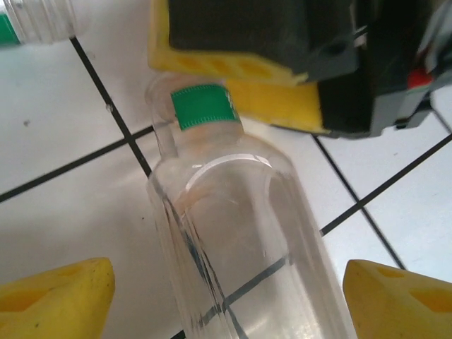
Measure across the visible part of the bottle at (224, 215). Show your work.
True size: about 8.6 cm
Endpoints: (158, 233), (305, 194)
Size in pixels = sqrt((305 - 158)^2 + (233 - 194)^2) = 152 px
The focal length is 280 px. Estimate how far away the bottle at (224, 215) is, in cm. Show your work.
Depth = focal length * true size / size in pixels = 280 * 8.6 / 152 = 15.8 cm
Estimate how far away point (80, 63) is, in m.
0.158
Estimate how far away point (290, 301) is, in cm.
14.5
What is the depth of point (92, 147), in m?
0.147
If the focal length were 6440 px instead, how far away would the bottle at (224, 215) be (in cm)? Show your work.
Depth = focal length * true size / size in pixels = 6440 * 8.6 / 152 = 364.4 cm
